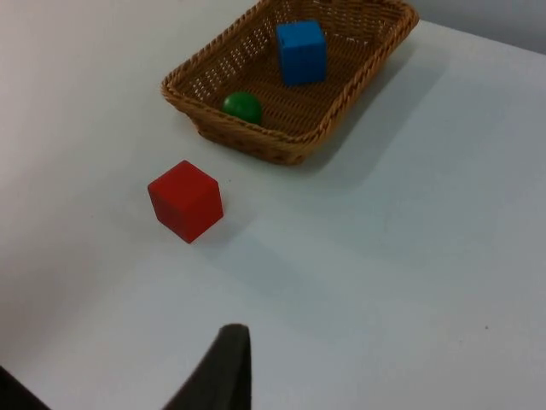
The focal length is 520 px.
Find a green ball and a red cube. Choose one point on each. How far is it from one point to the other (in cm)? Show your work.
Green ball: pixel (241, 108), depth ≈ 54.6 cm
Red cube: pixel (186, 200), depth ≈ 46.7 cm
Difference in the image plane ≈ 11.0 cm
Depth difference = 54.6 − 46.7 = 7.9 cm
Straight-line distance = √(difference in the image plane² + depth difference²) = √(11.0² + 7.9²) = 13.5 cm
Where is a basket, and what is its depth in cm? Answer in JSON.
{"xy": [256, 145], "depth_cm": 53.6}
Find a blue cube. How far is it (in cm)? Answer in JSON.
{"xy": [301, 51], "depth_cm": 58.9}
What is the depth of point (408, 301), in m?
0.44
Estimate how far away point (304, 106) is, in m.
0.60
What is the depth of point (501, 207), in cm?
50.7
